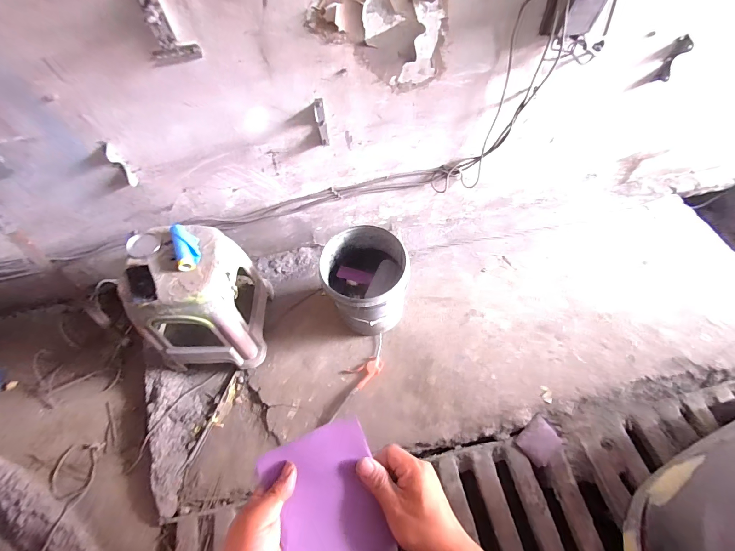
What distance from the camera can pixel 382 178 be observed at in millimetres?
1351

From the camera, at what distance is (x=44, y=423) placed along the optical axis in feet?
4.205

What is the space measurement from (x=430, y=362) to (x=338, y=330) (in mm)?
405

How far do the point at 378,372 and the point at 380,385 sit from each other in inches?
2.09

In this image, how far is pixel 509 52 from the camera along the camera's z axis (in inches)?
40.08

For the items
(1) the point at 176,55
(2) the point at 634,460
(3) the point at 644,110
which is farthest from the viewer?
(3) the point at 644,110

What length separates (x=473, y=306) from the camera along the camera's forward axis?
55.48 inches

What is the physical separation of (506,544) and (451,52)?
5.009 feet

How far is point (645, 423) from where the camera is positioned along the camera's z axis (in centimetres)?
119.6

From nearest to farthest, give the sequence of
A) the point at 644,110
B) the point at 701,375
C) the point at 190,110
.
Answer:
the point at 190,110
the point at 701,375
the point at 644,110

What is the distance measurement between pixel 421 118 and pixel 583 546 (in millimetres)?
1481

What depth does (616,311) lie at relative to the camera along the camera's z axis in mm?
1401

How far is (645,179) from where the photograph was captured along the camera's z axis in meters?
1.778

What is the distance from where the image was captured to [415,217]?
5.184 feet

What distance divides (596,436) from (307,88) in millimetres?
1505

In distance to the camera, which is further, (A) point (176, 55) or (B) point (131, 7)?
(A) point (176, 55)

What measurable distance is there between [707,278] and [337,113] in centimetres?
172.3

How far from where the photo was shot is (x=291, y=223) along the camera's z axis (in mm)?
1458

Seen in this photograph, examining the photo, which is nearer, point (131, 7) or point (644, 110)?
point (131, 7)

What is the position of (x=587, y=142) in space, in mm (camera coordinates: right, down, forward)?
(989, -602, 1507)

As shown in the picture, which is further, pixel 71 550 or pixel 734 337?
pixel 734 337

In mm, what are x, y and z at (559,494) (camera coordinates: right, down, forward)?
(641, 730, 1114)

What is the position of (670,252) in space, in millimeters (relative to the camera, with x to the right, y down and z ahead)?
(1388, -104, 1531)
